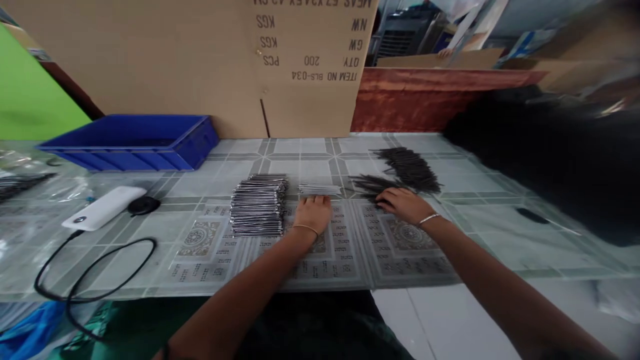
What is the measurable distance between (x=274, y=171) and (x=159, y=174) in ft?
1.201

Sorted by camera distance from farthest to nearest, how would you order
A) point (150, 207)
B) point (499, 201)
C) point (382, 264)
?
point (499, 201), point (150, 207), point (382, 264)

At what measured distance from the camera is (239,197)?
1.265 feet

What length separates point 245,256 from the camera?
33.3 cm

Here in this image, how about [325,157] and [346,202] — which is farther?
[325,157]

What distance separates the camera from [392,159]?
22.19 inches

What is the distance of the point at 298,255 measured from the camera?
0.293 metres

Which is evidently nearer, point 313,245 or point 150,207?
point 313,245

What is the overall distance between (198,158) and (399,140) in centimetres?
81.2

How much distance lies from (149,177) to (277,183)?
0.427 meters

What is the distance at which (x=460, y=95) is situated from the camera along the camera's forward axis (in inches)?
24.10

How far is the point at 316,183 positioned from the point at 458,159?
588 millimetres

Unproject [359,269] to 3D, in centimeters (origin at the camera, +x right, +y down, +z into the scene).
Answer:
(9.4, 23.3, 31.8)

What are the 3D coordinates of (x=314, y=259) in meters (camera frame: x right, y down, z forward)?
(0.004, 0.214, 0.329)

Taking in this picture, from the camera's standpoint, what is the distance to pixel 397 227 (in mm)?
394

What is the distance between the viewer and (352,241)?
14.22 inches

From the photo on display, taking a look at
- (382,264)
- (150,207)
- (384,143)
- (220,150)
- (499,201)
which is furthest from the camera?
(384,143)

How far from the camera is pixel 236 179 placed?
0.501 m

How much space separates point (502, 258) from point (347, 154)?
0.534 metres

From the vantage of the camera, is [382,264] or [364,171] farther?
[364,171]

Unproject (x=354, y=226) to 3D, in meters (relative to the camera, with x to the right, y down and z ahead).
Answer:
(0.101, 0.144, 0.388)

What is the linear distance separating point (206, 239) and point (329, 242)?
279mm

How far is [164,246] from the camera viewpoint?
0.345 metres
